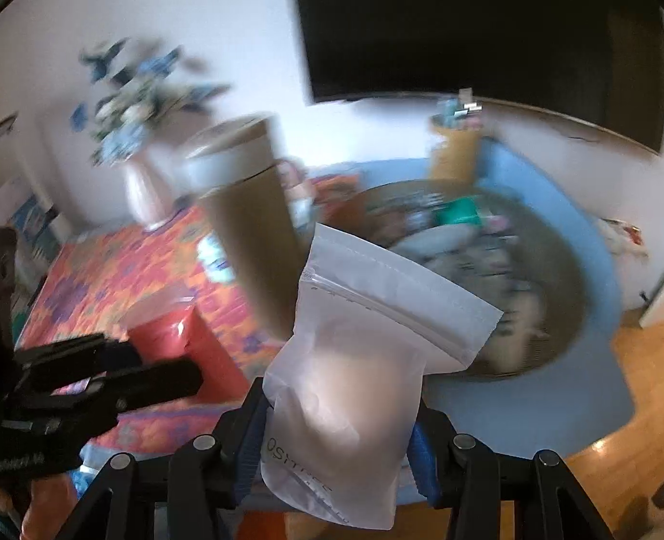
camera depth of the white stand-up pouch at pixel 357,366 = 9 centimetres
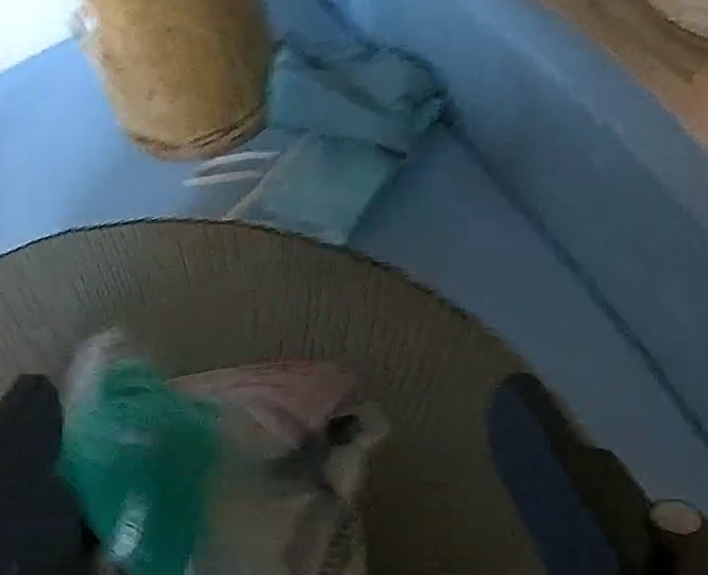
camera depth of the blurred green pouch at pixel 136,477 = 13 centimetres
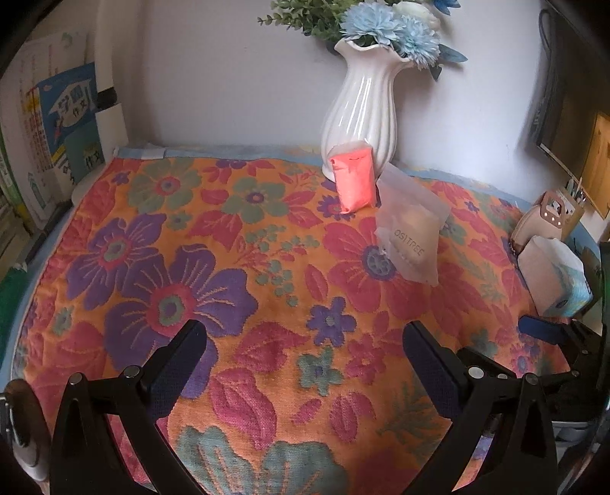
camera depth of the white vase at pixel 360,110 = 20 centimetres
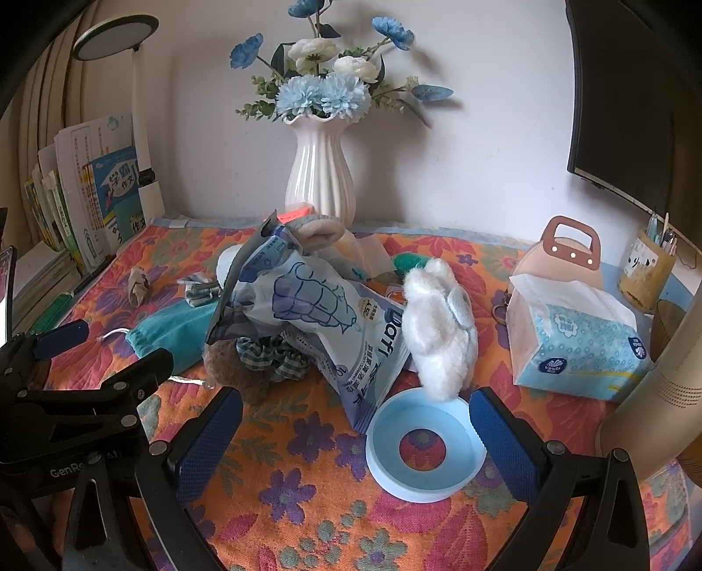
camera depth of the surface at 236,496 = 11 centimetres
